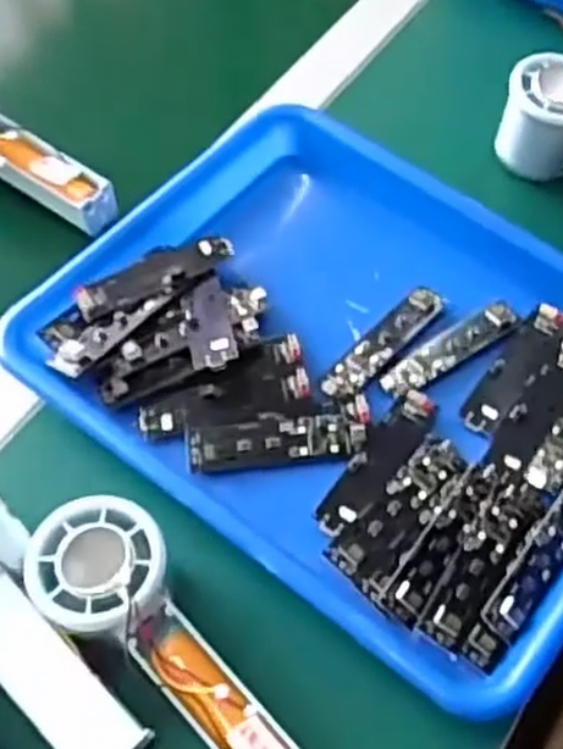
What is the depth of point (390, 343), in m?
0.50
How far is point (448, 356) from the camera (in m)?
0.50
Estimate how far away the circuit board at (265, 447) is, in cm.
46.4
